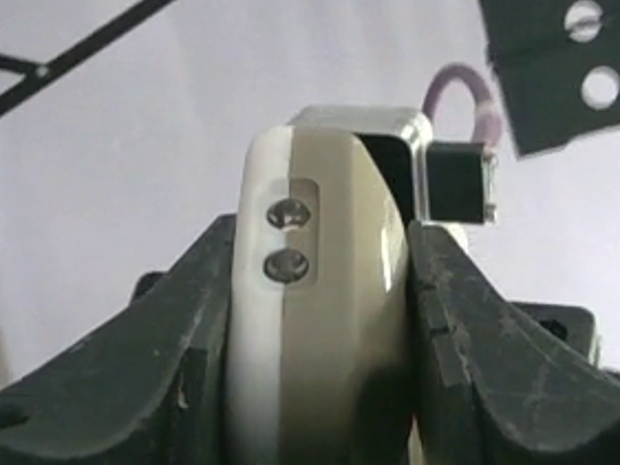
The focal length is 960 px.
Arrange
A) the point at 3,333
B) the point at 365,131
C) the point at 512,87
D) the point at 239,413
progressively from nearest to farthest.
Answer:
the point at 239,413 → the point at 365,131 → the point at 512,87 → the point at 3,333

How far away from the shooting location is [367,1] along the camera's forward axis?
844 mm

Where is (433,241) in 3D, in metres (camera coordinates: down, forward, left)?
(0.001, 0.132, -0.017)

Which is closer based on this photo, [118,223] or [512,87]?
[512,87]

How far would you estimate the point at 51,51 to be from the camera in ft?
2.755

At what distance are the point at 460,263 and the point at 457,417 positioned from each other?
0.047 meters

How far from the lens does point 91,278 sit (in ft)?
2.824

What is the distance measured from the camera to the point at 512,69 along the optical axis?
0.569 metres

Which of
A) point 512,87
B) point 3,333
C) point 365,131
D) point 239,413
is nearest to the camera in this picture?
point 239,413

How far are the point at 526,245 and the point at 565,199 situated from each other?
0.056m

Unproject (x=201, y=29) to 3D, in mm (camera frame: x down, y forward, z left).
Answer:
(-183, 844, 97)

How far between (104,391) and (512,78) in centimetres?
51.8

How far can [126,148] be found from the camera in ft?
2.793

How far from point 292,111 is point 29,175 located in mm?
239

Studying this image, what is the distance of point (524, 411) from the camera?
76 millimetres

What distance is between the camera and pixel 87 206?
0.855 metres

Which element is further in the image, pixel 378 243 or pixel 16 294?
pixel 16 294

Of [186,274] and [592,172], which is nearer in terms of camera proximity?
[186,274]

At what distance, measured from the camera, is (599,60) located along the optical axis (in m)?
0.577

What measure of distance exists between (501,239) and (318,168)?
2.521 ft

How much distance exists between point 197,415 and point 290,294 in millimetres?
22

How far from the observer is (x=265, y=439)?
0.102 meters

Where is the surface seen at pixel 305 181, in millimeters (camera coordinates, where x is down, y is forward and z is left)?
(-6, 117, 0)
